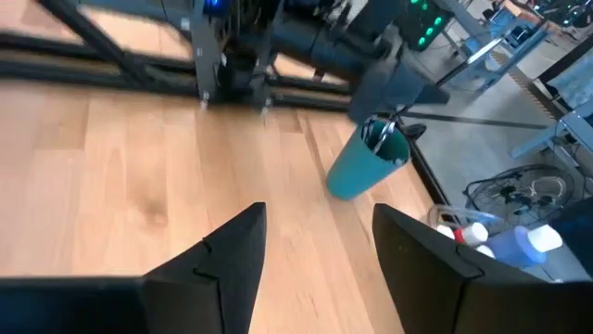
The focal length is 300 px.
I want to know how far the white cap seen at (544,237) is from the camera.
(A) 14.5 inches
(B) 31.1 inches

A

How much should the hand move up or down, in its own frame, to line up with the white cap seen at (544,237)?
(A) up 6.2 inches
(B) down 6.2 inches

B

